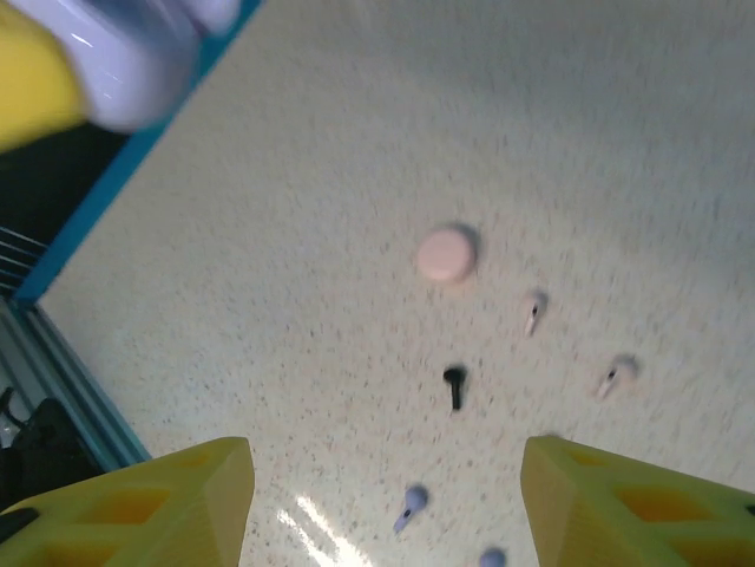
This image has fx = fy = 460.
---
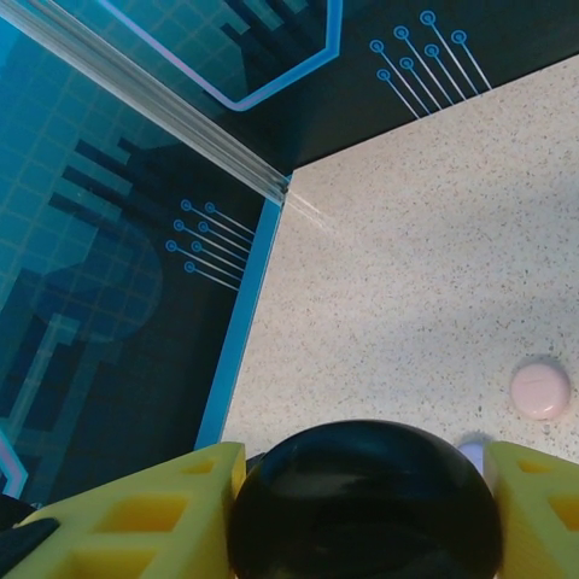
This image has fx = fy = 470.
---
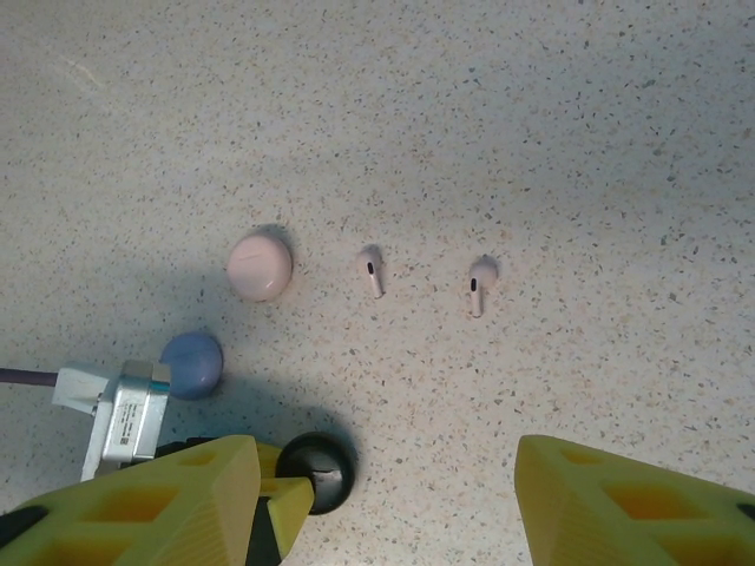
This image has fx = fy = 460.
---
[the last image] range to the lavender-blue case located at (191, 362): 0.324m
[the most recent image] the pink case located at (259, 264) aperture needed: 0.049m
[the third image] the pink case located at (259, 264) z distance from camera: 0.320m
